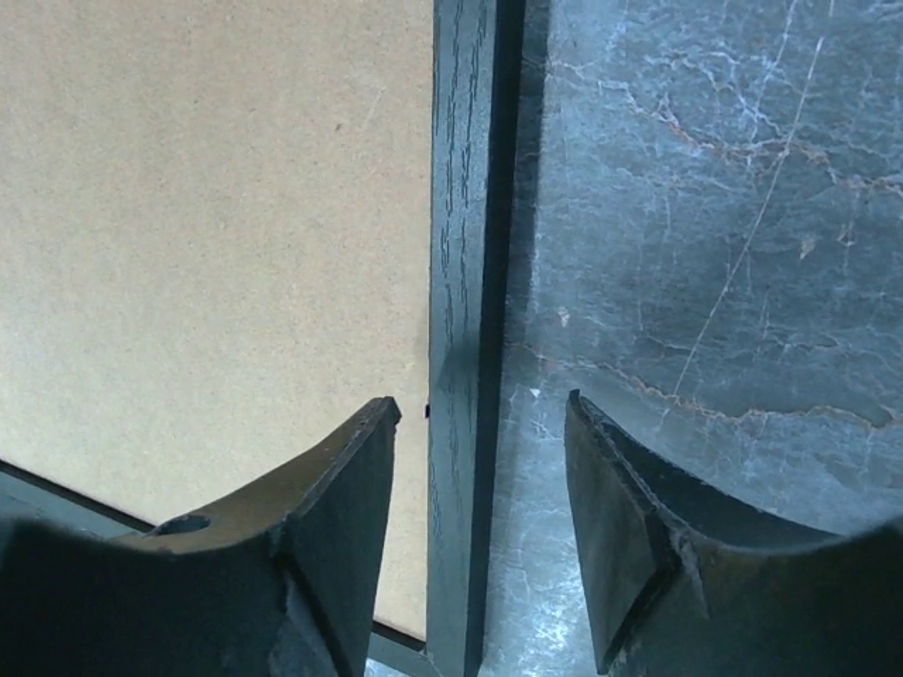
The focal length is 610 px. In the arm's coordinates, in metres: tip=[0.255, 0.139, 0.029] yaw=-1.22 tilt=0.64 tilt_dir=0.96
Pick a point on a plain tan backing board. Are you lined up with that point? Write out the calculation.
Plain tan backing board: pixel (161, 154)
Going straight down, the gripper lands at: (512, 372)
Offset right in the picture ≈ -0.107 m
Offset up in the picture ≈ 0.056 m
Picture right, in the arm's axes = (cos(yaw), sin(yaw)) = (cos(-1.22), sin(-1.22)) = (0.344, -0.939)
Picture up, in the arm's axes = (-sin(yaw), cos(yaw)) = (0.939, 0.344)
Move = offset right · picture right + offset up · picture up = -0.107 · (0.344, -0.939) + 0.056 · (0.939, 0.344) = (0.016, 0.120) m
Goal = tip + move = (0.255, 0.139) + (0.016, 0.120) = (0.271, 0.259) m
Distance to move = √(0.016² + 0.120²) = 0.121 m
Lined up (within 0.02 m)? 0.121 ≥ 0.02, so no
